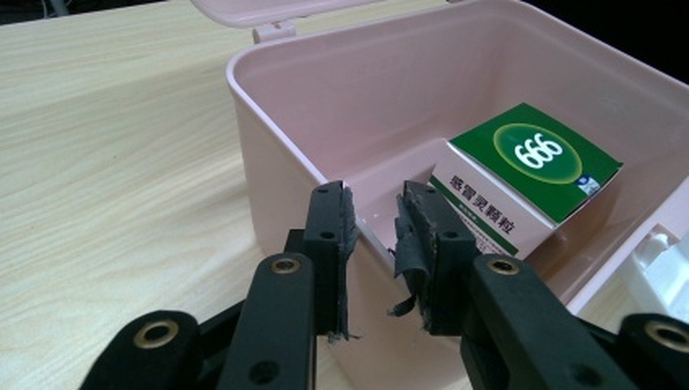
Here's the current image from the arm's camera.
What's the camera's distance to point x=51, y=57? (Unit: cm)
That's 33.9 cm.

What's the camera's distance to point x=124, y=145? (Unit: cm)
That's 28.0 cm.

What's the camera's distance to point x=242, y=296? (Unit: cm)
That's 21.5 cm.

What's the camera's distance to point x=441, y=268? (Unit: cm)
That's 7.6 cm.

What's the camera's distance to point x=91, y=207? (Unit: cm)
That's 24.0 cm.

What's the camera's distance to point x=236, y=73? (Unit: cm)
That's 15.7 cm.

